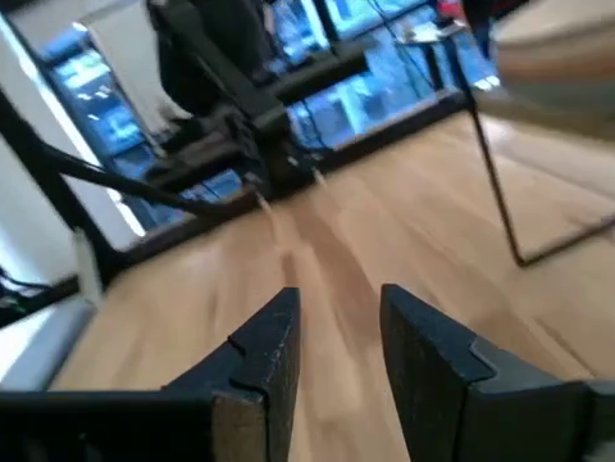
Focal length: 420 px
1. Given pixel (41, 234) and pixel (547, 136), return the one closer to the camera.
pixel (547, 136)
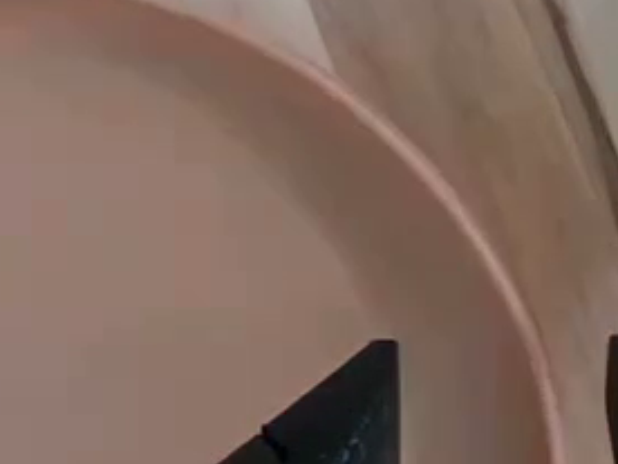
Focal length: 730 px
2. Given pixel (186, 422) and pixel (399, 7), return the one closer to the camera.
pixel (399, 7)
